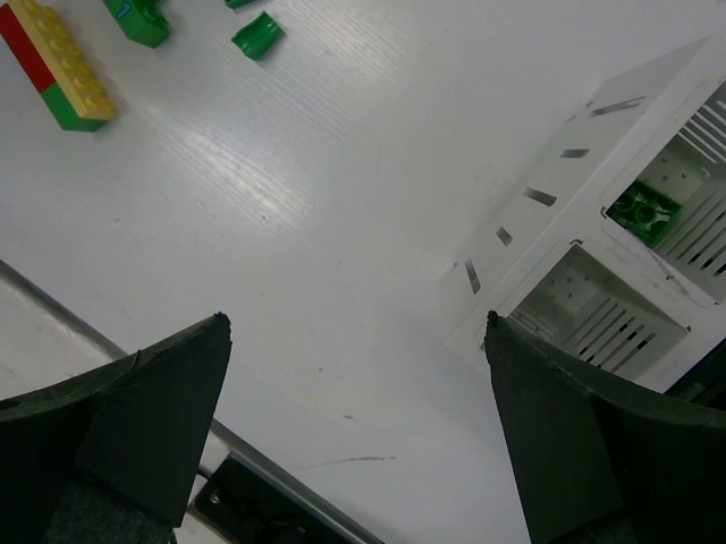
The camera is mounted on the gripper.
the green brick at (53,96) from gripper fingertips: 0.346 metres
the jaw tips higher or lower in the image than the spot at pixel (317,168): lower
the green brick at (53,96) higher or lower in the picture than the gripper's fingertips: higher
